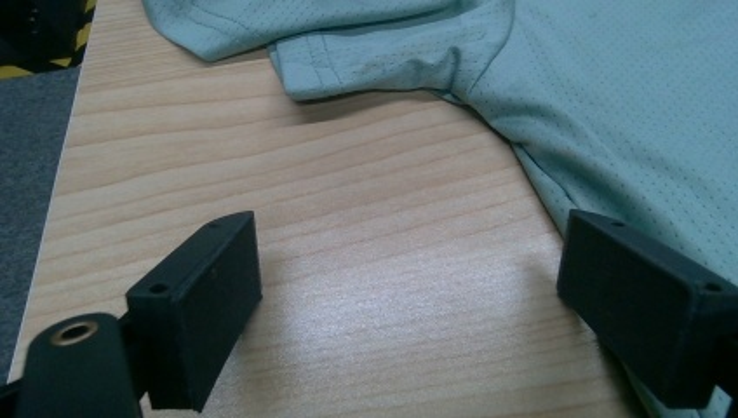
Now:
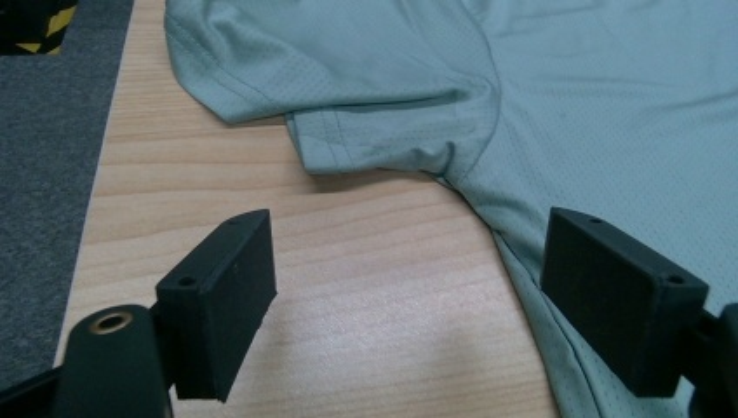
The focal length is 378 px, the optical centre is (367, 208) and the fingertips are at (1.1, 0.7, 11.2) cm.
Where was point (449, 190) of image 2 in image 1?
[459, 107]
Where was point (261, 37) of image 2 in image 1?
out of view
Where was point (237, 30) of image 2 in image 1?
out of view
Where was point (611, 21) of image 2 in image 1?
out of view
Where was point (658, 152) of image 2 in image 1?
[722, 42]
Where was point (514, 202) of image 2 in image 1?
[537, 108]
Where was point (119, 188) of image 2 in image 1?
[91, 138]
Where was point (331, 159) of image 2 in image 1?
[316, 81]
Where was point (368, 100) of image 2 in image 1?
[358, 19]
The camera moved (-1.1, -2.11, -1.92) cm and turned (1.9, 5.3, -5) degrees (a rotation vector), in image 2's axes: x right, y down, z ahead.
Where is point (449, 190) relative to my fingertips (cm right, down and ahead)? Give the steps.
In image 1: (459, 107)
Lens distortion: small
Without the rotation = (459, 107) rotated by (-1.9, -5.3, 5) degrees = (430, 129)
Shift in y = 129 - 190 = -61 px
Pixels from centre = 129 - 208 = -79 px
Depth = (focal length * move down - pixels from centre * move ahead) / shift = (378 * (-2.11) - (-79) * (-1.92)) / (-61) = (-797.58 - 151.68) / (-61) = -949.26 / (-61) = 15.6 cm
Right of the camera = (x - centre x) * depth / focal length = (449 - 367) * 15.6 / 378 = 3.4 cm
Down from the camera = (y - centre y) * depth / focal length = (190 - 208) * 15.6 / 378 = -0.7 cm
From the fingertips = (right, down, depth) - fingertips = (3.4, -0.7, 15.6) - (1.1, 0.7, 11.2) = (2.3, -1.4, 4.4) cm
Would the fingertips close on that exact spot? no
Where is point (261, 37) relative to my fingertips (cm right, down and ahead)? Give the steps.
In image 1: out of view, so can't triangulate
Depth ~ 16.5 cm
Right of the camera = (x - centre x) * depth / focal length = (261 - 367) * 16.5 / 378 = -4.6 cm
Down from the camera = (y - centre y) * depth / focal length = (37 - 208) * 16.5 / 378 = -7.5 cm
From the fingertips = (right, down, depth) - fingertips = (-4.6, -7.5, 16.5) - (1.1, 0.7, 11.2) = (-5.7, -8.2, 5.3) cm
Would the fingertips close on that exact spot? no
